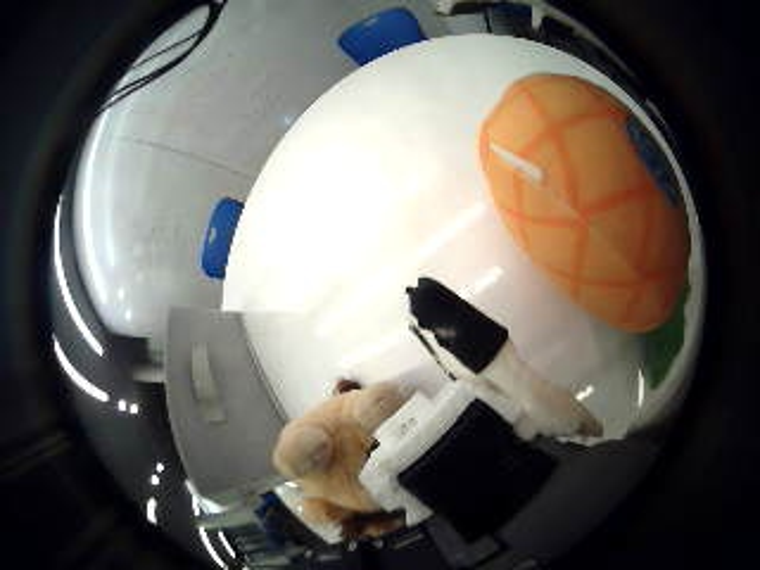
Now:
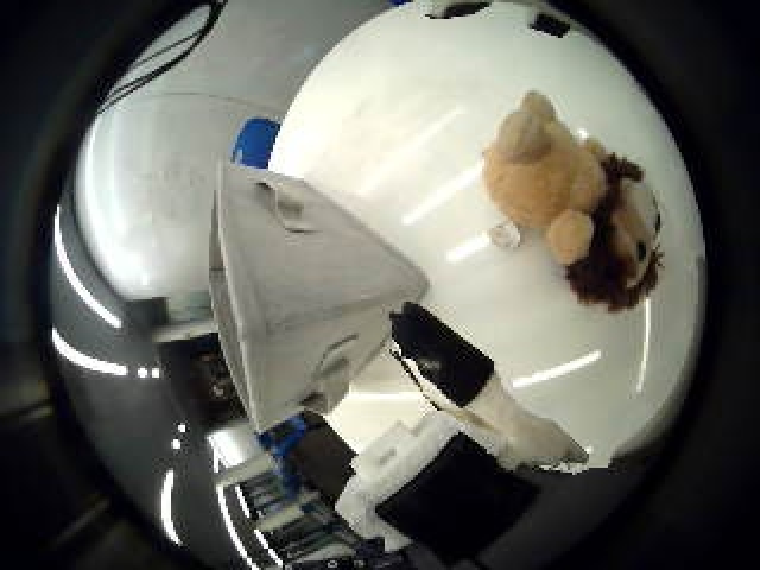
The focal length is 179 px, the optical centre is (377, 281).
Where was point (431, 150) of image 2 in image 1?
[301, 357]
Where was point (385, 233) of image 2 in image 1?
[284, 406]
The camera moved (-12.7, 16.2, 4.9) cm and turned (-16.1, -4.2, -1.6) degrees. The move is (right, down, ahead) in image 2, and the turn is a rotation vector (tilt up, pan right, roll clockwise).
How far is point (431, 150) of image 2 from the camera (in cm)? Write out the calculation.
In image 1: (301, 357)
Lens distortion: too large to triangulate
Estimated depth ~ 15.3 cm
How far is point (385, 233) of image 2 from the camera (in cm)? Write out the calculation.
In image 1: (284, 406)
Lens distortion: too large to triangulate
Estimated depth ~ 20.0 cm
